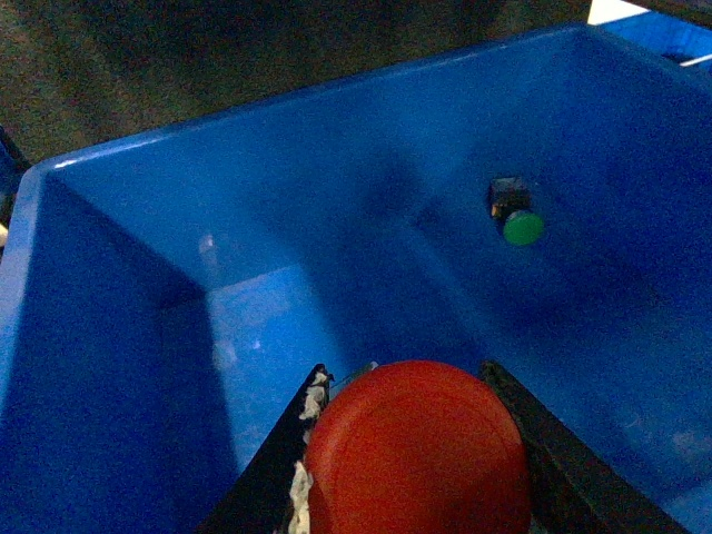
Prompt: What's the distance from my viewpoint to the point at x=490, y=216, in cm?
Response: 45.7 cm

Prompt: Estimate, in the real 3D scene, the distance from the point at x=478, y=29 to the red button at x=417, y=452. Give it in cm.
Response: 37.8 cm

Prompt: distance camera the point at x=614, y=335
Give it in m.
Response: 0.365 m

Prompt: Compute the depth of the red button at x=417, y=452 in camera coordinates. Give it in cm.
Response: 7.1 cm

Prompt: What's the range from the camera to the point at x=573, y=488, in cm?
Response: 6.5 cm

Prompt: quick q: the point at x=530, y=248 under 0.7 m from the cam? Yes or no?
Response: yes

